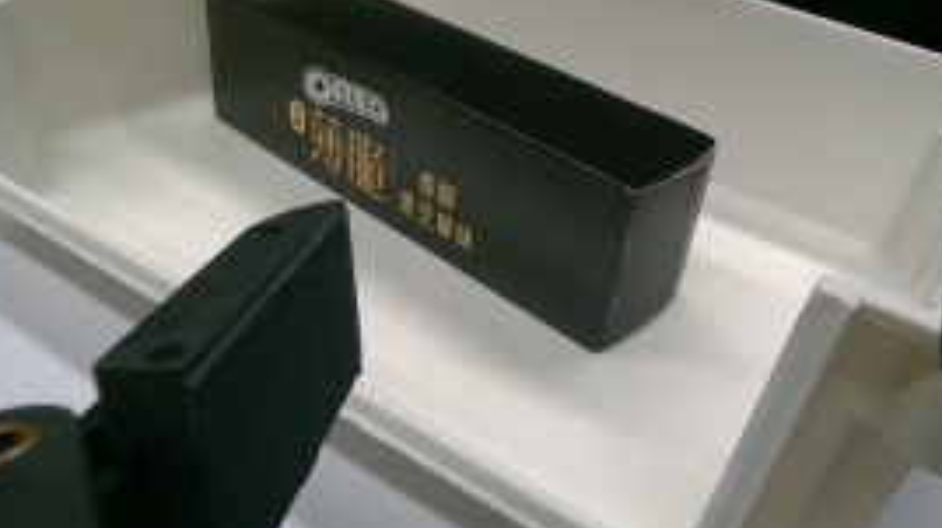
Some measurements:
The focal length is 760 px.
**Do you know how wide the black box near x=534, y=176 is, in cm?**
7.0

